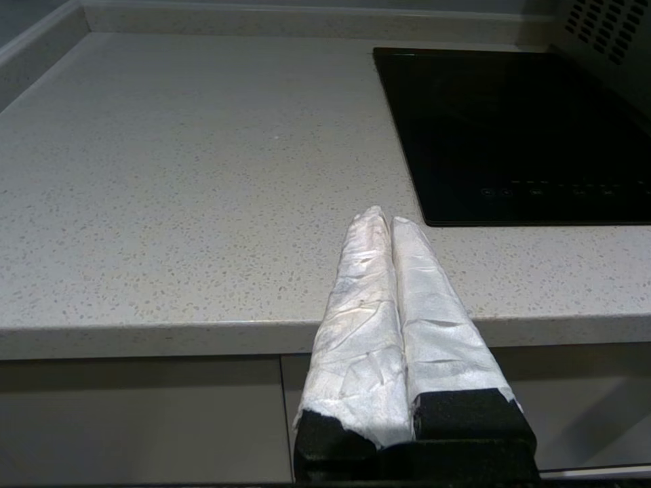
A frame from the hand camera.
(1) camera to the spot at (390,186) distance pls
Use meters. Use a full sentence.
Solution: Measured from the camera, the spot at (390,186) is 0.461 m away.
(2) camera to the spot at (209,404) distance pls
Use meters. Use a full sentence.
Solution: Measured from the camera, the spot at (209,404) is 0.409 m away.
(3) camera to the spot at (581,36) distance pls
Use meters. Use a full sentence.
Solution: Measured from the camera, the spot at (581,36) is 0.673 m away.
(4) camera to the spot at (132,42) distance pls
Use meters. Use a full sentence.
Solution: Measured from the camera, the spot at (132,42) is 0.760 m away.
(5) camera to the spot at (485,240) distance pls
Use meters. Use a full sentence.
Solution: Measured from the camera, the spot at (485,240) is 0.402 m away.
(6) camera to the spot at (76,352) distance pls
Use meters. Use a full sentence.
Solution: Measured from the camera, the spot at (76,352) is 0.349 m away.
